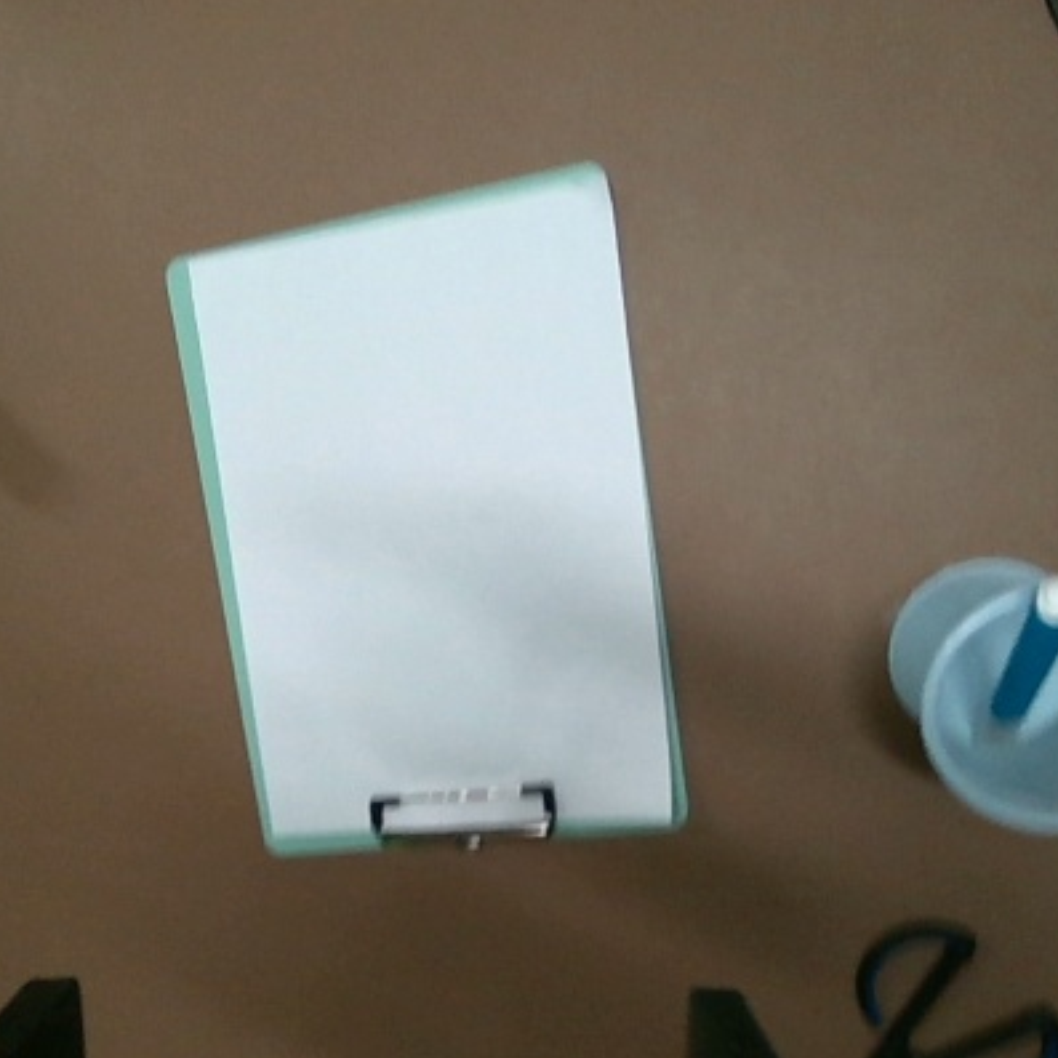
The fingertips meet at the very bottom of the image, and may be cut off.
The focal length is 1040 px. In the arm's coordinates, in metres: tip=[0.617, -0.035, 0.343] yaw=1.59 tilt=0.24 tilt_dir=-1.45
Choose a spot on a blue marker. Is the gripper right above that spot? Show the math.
Blue marker: at (1035, 656)
Going straight down, the gripper lands at: (600, 663)
Error right in the image ≈ 0.161 m
Error up in the image ≈ 0.023 m
Image right, in the arm's axes = (cos(yaw), sin(yaw)) = (cos(1.59), sin(1.59)) = (-0.019, 1.000)
Image up, in the arm's axes = (-sin(yaw), cos(yaw)) = (-1.000, -0.019)
Move = error right · image right + error up · image up = 0.161 · (-0.019, 1.000) + 0.023 · (-1.000, -0.019) = (-0.026, 0.161) m
Goal = tip + move = (0.617, -0.035) + (-0.026, 0.161) = (0.591, 0.126) m
Distance to move = √((-0.026)² + 0.161²) = 0.163 m
Lined up (within 0.02 m)? 0.163 ≥ 0.02, so no
